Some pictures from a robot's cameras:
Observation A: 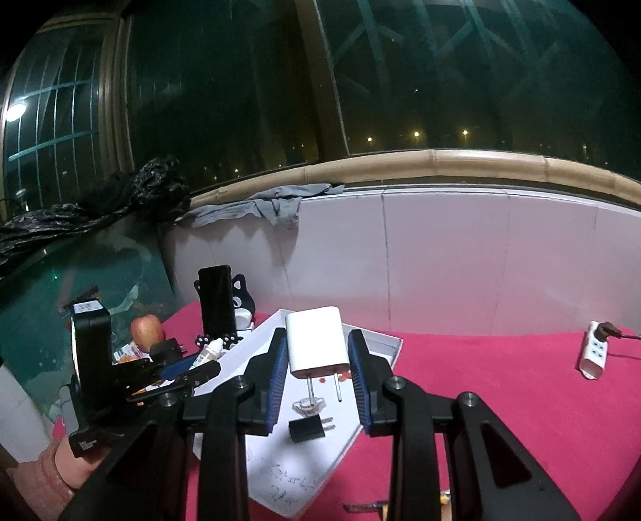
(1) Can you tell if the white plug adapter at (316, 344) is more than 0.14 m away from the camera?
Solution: Nope.
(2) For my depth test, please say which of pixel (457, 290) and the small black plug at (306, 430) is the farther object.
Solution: Pixel (457, 290).
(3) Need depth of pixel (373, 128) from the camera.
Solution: 0.452 m.
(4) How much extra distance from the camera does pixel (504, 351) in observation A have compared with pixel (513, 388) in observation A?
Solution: 0.067 m.
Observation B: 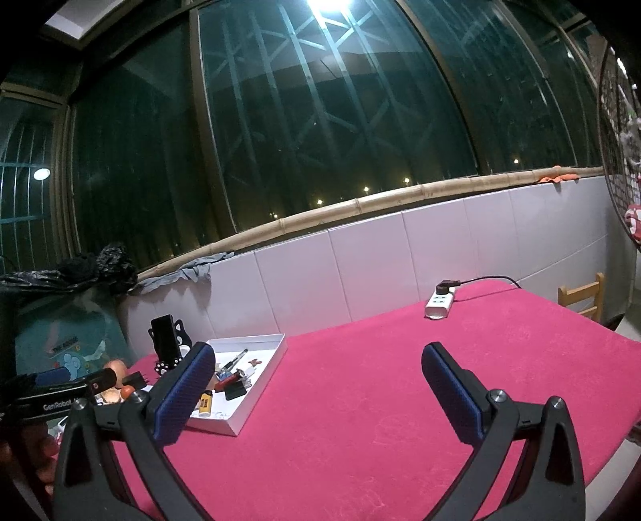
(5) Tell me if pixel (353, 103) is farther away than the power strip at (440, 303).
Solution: Yep.
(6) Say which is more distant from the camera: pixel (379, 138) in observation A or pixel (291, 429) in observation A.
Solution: Pixel (379, 138) in observation A.
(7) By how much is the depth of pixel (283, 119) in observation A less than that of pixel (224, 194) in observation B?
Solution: 0.252 m.
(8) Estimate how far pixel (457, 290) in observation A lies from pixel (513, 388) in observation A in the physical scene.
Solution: 0.189 m.
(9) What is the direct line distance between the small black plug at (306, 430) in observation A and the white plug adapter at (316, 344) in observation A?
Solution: 0.229 m.
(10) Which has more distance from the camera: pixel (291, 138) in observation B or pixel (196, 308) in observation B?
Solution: Pixel (291, 138) in observation B.
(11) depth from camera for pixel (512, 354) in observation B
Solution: 0.293 m.
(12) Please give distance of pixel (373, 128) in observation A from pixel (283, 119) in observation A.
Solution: 0.193 m.
